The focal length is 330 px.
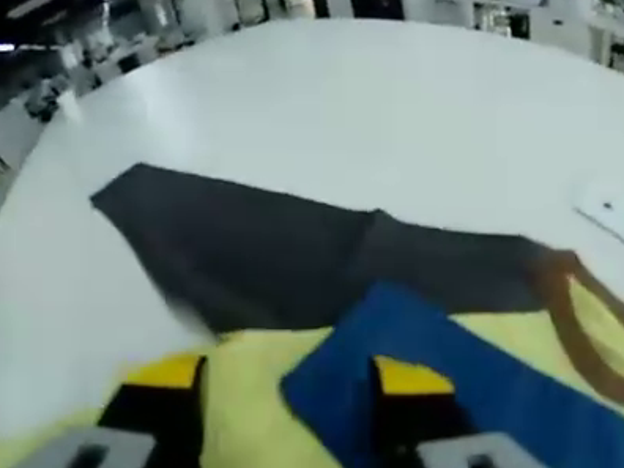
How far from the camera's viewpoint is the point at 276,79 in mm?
559

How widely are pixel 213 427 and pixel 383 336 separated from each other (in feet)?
0.329

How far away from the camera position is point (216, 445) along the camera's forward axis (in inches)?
5.32

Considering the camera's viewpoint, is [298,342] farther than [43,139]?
No

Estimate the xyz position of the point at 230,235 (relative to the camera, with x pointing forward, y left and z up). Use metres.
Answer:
(0.252, 0.063, -0.002)

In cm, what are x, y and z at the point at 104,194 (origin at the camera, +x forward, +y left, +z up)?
(34.4, 25.2, 4.4)

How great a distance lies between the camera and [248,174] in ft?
1.050

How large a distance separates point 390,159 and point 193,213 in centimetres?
18.8

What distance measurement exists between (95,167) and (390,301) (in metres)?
0.464

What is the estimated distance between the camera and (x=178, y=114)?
0.517 m

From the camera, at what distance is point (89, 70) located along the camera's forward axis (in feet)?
12.994

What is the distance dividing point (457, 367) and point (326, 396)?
67 millimetres

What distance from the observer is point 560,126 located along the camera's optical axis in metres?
0.301

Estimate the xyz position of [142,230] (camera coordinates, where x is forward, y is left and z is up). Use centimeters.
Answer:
(27.5, 15.4, 0.1)

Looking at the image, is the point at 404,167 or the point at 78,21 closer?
the point at 404,167

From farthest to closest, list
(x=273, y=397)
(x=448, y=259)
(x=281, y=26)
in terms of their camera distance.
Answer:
1. (x=281, y=26)
2. (x=448, y=259)
3. (x=273, y=397)

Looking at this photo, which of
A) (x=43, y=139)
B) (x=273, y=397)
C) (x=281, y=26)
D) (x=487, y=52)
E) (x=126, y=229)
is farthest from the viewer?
(x=281, y=26)

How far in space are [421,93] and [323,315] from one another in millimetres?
358

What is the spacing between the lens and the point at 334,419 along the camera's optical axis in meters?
0.139

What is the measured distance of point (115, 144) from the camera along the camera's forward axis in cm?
47.5

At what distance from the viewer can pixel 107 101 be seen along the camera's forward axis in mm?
800

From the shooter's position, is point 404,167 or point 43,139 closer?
point 404,167

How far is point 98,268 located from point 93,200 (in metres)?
0.136
